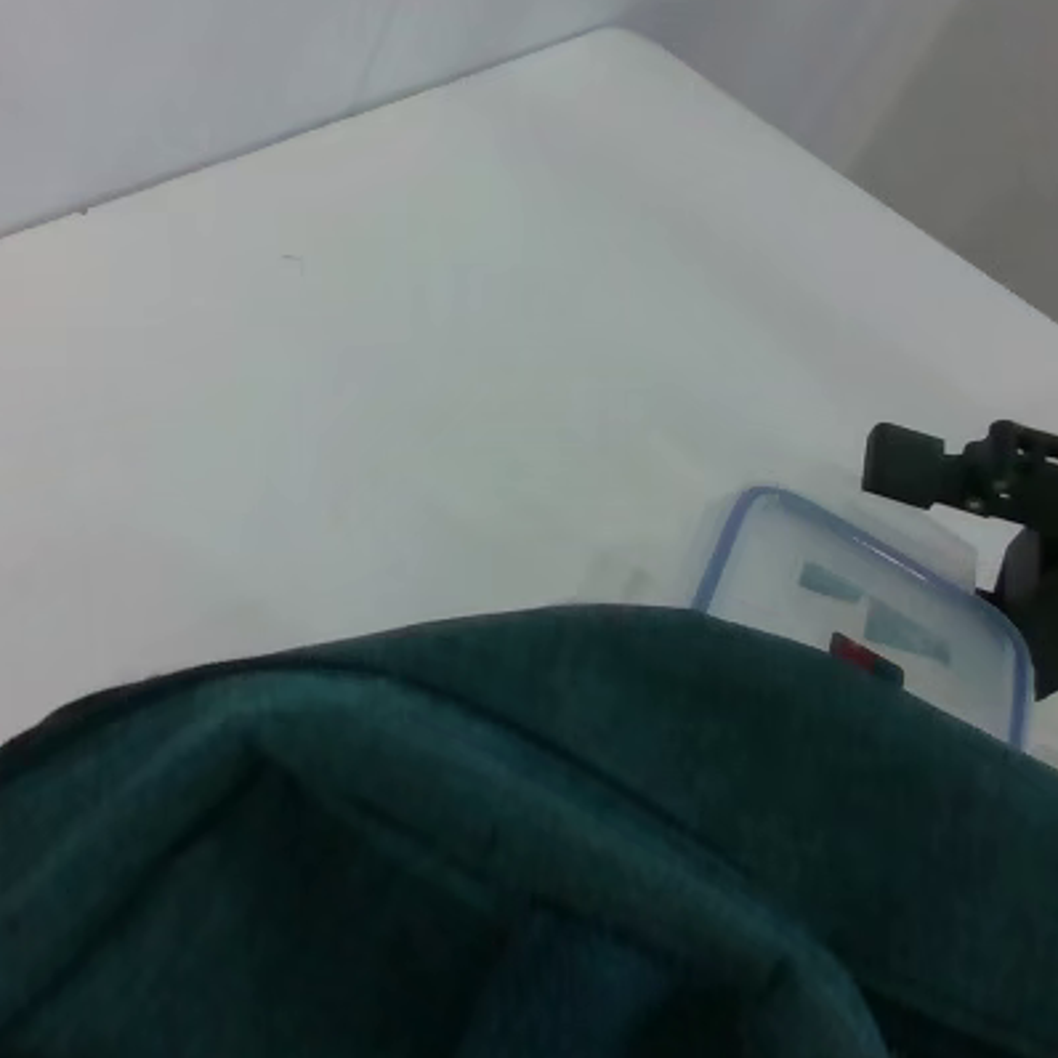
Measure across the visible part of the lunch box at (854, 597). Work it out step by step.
Actual span ≈ 11.6 cm
Edge pixels: (715, 537), (1032, 675)
Span in pixels = √((1032 − 715)² + (675 − 537)²) = 346 px
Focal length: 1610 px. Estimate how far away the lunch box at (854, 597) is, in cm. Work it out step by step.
Depth = focal length × actual span / span in pixels = 1610 × 11.6 / 346 = 54.0 cm
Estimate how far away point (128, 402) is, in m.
0.447
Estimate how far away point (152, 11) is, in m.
0.456
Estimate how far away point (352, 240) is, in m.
0.553
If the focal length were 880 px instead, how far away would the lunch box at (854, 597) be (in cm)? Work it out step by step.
Depth = focal length × actual span / span in pixels = 880 × 11.6 / 346 = 29.5 cm
